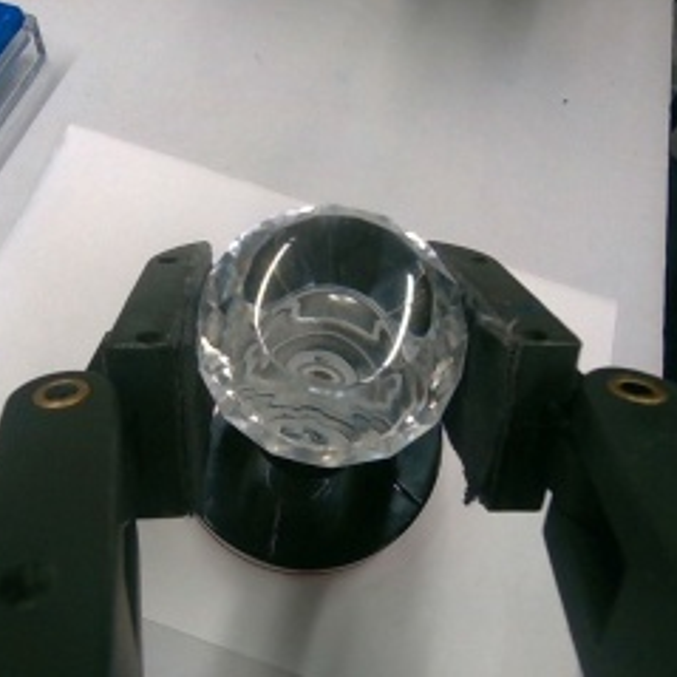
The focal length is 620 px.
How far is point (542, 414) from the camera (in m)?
0.080
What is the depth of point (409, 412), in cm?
8.7
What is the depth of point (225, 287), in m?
0.093
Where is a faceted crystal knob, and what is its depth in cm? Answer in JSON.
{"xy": [330, 307], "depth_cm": 9.3}
